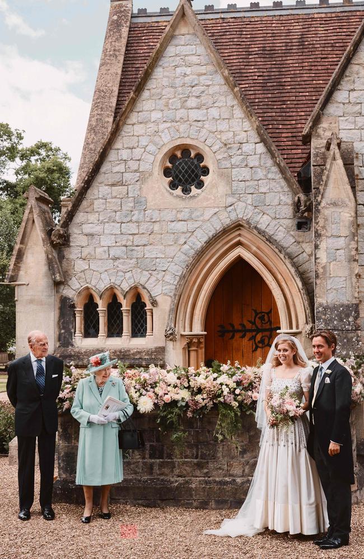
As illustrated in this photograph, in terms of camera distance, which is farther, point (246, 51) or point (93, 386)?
point (246, 51)

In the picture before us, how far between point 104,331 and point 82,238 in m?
1.49

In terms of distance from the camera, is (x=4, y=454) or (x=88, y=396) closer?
(x=88, y=396)

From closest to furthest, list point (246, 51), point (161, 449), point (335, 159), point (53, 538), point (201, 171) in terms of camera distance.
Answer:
point (53, 538) < point (161, 449) < point (335, 159) < point (201, 171) < point (246, 51)

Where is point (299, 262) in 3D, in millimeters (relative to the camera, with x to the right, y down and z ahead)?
(1719, -249, 8711)

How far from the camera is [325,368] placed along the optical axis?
5258mm

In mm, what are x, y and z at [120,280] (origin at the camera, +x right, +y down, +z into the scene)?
(-942, 22, 9180)

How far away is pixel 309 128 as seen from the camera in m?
8.24

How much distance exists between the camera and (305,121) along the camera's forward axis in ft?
33.4

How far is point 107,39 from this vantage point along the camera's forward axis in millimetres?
12086

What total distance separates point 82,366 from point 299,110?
18.6ft

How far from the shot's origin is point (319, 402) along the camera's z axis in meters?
5.20

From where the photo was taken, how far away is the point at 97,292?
9.22 metres

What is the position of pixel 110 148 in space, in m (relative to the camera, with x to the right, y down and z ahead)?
(-1.13, -2.06, 9.40)

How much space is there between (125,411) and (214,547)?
154 centimetres

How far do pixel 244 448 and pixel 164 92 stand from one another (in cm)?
571

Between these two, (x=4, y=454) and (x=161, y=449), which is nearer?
(x=161, y=449)

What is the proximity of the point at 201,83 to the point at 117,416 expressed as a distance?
568 centimetres

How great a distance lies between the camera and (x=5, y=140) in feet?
96.2

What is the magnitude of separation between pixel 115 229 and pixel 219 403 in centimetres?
388

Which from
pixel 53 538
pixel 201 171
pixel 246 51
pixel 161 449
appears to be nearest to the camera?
pixel 53 538

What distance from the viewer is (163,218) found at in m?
9.22

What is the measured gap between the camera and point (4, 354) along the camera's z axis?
128 ft
